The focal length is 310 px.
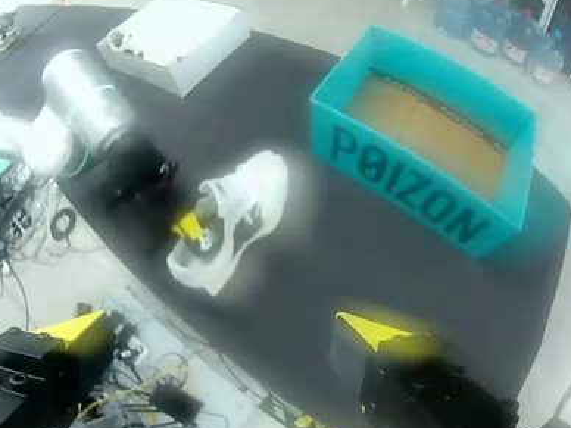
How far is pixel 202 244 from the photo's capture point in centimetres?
46.1

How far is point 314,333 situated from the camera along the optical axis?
49.4 cm

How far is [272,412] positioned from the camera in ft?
3.50

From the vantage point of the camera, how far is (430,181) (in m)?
0.45

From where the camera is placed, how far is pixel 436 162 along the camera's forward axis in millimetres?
590

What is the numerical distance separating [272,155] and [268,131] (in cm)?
10.6

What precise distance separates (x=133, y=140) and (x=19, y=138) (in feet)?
0.72

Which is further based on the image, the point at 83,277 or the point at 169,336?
the point at 83,277

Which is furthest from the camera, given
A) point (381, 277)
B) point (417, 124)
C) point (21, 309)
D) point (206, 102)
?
point (21, 309)

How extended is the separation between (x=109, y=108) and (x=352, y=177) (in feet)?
1.46

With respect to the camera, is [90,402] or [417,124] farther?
[90,402]

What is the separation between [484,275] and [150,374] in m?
1.17

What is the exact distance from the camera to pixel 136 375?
1026 millimetres

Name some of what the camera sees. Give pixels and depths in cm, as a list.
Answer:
- shoe (239, 214): 48.6 cm
- teal shoebox (427, 150): 60.1 cm

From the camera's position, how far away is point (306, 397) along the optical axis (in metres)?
0.45

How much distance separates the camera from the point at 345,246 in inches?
21.57

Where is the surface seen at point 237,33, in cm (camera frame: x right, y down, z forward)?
(-11.1, -49.2, 73.8)

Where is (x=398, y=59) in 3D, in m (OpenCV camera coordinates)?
(0.267, -0.336, 0.604)
